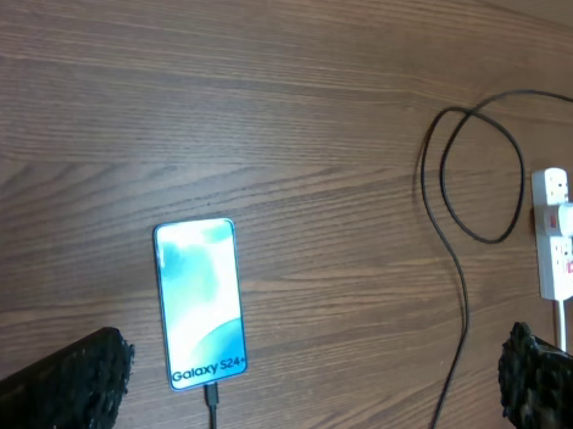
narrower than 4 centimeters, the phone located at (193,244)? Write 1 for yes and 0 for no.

0

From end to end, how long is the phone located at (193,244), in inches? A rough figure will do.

around 6 inches

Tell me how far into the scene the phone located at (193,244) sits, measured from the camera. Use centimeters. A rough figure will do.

around 38 centimeters

